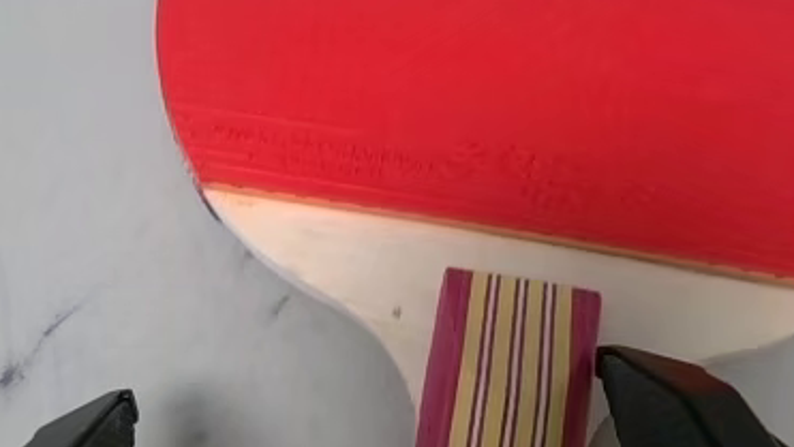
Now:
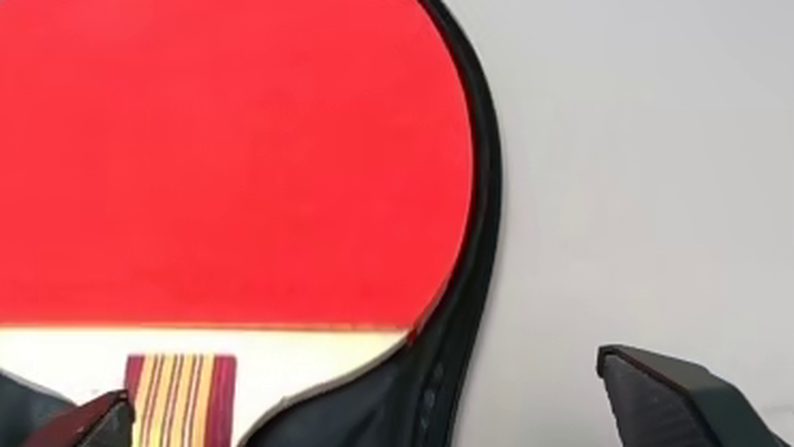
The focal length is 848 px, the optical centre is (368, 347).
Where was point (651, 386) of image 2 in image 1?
on the gripper
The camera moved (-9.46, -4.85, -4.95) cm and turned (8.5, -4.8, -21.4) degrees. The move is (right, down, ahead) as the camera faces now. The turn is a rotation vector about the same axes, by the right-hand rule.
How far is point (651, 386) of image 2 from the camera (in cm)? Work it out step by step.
Match in image 1: it moves with the camera, so can't triangulate
Depth by eye ≈ 11.6 cm
